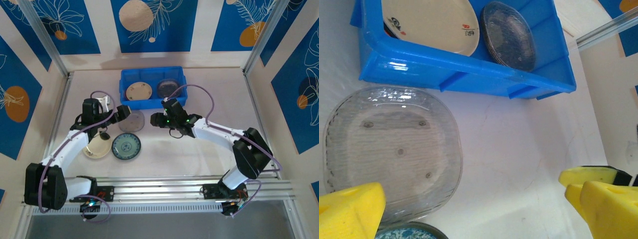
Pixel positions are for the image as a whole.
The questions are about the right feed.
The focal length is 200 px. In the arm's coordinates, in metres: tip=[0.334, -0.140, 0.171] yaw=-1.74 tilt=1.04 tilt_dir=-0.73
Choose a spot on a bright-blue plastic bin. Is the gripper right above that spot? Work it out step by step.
Bright-blue plastic bin: at (469, 69)
Where the gripper would land: (382, 194)
Offset right in the image ~ 0.037 m
Offset up in the image ~ 0.119 m
Image right, in the arm's axes = (cos(yaw), sin(yaw)) = (cos(-1.74), sin(-1.74)) = (-0.168, -0.986)
Image up, in the arm's axes = (-sin(yaw), cos(yaw)) = (0.986, -0.168)
Move = offset right * image right + offset up * image up = 0.037 * (-0.168, -0.986) + 0.119 * (0.986, -0.168) = (0.111, -0.056) m
New position = tip + move = (0.334, -0.140) + (0.111, -0.056) = (0.445, -0.196) m
Length of the move = sqrt(0.111**2 + (-0.056)**2) = 0.124 m
Lined up (within 0.02 m)? 0.124 >= 0.02, so no
